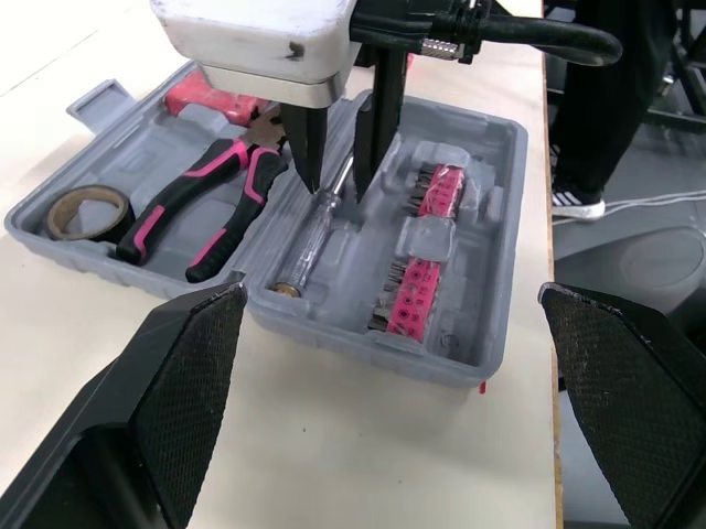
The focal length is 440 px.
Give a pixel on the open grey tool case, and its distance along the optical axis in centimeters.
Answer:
(341, 332), 18.9 centimeters

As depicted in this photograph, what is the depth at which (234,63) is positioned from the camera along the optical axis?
0.111m

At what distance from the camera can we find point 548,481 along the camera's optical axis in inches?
6.81

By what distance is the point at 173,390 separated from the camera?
65mm

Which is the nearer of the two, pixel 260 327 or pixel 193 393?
pixel 193 393

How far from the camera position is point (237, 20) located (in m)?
0.100

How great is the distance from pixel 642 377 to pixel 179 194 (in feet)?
0.752

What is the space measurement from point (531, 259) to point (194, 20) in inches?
8.09

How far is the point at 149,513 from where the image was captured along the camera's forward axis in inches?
2.41

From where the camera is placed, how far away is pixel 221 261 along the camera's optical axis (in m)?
0.214

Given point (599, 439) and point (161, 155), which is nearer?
point (599, 439)

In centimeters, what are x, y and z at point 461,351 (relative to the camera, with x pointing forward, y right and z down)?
(19.8, 5.0, 4.1)

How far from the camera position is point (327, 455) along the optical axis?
0.170 meters

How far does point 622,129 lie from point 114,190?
116.1cm

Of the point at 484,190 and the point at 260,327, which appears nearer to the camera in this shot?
the point at 260,327

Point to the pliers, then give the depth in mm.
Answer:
[174, 196], 238 mm

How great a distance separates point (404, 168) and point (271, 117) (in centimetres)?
9.5

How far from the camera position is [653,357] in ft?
0.214

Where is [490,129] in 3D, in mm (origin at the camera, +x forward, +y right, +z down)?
(300, 96, -91)
